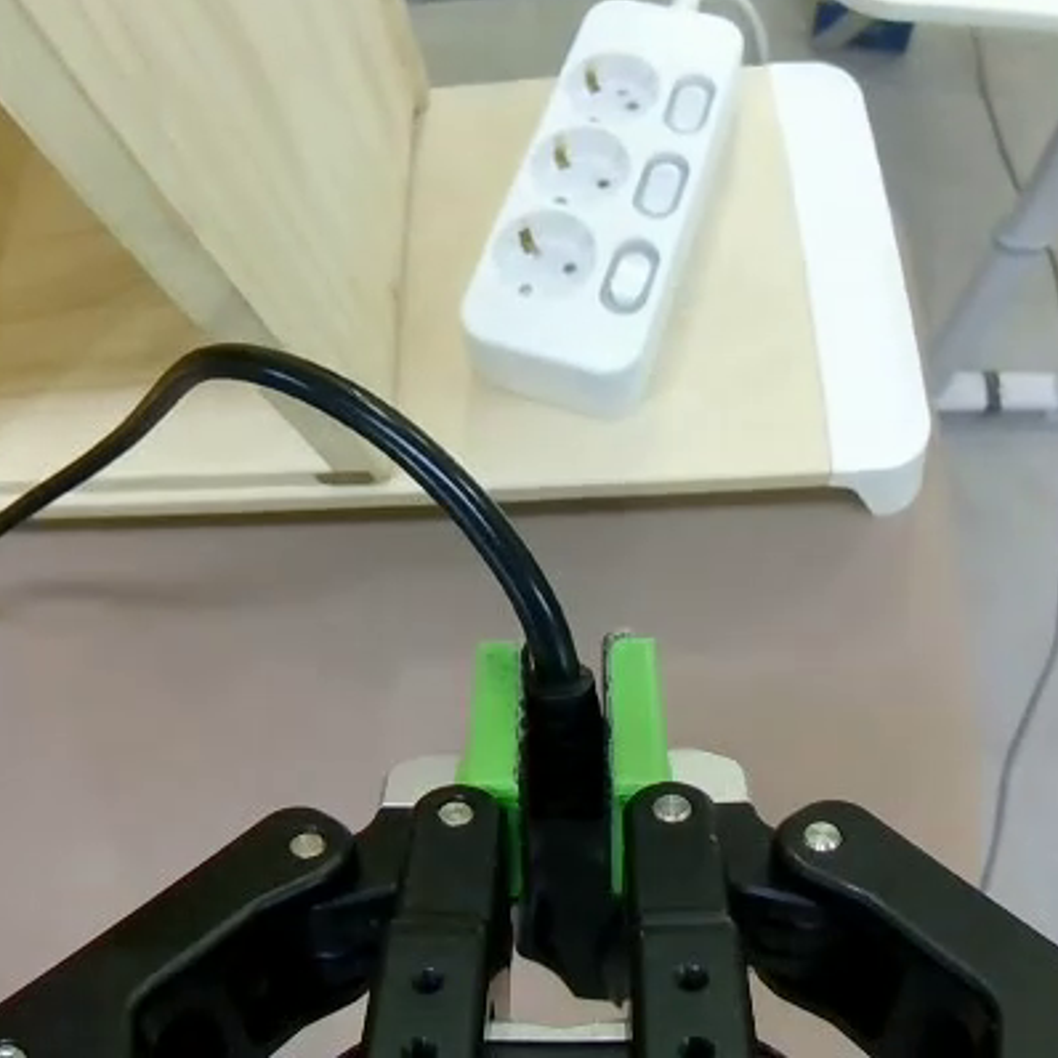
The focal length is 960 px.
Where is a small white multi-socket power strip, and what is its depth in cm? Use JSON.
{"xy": [583, 261], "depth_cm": 34.2}
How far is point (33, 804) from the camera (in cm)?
38.1
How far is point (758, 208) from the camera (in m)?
0.385
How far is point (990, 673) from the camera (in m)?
1.167
